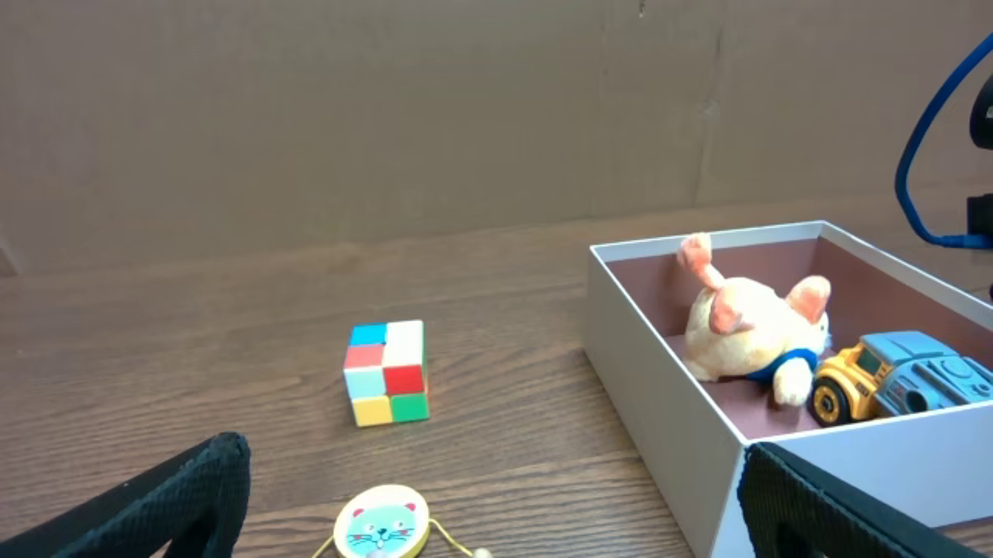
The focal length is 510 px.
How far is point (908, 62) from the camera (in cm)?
61.4
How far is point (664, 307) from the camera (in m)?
0.398
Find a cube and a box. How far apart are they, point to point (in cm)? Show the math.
Cube: pixel (384, 366), depth ≈ 31.5 cm
Box: pixel (916, 459), depth ≈ 22.2 cm
Offset in the image plane ≈ 25.8 cm
Depth offset = 31.5 − 22.2 = 9.3 cm
Total distance = √(offset in the image plane² + depth offset²) = √(25.8² + 9.3²) = 27.4 cm
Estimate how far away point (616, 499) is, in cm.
28.3
